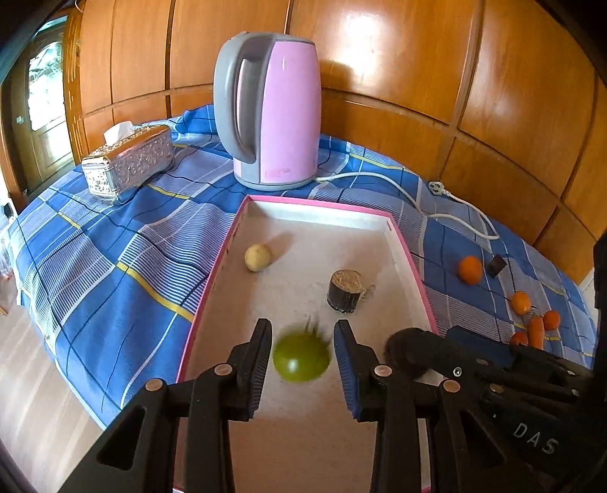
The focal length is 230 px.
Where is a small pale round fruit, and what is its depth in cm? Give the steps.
Position in the image: (258, 257)
Endpoints: (244, 262), (272, 252)
Size in pixels = sqrt((272 - 244)^2 + (262 - 252)^2) = 30 px
Physical size ≈ 2.8 cm
Distance = focal length * physical size / size in pixels = 230 * 2.8 / 30 = 21.5 cm
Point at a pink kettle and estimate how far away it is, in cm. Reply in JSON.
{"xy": [275, 110], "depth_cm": 25.7}
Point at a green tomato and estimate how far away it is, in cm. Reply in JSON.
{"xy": [302, 360], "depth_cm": 13.2}
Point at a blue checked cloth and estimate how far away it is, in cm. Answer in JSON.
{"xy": [125, 273], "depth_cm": 20.0}
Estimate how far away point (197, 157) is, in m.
0.42
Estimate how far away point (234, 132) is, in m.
0.24
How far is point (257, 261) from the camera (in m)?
0.22
